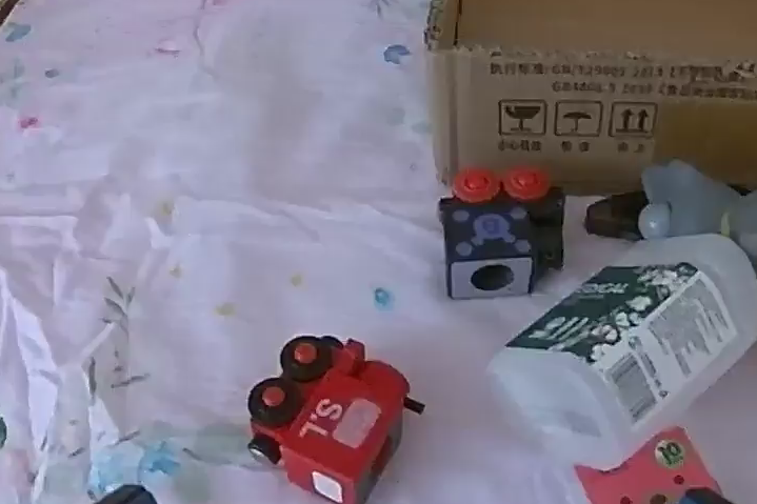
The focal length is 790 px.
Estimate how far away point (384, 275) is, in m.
0.33
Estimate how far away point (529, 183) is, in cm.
31.5
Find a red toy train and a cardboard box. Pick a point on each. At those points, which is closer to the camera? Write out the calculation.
Red toy train: at (330, 420), depth ≈ 25.2 cm
Cardboard box: at (616, 21), depth ≈ 42.1 cm
Depths: 25.2 < 42.1
Closer: red toy train
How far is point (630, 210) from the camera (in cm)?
32.8
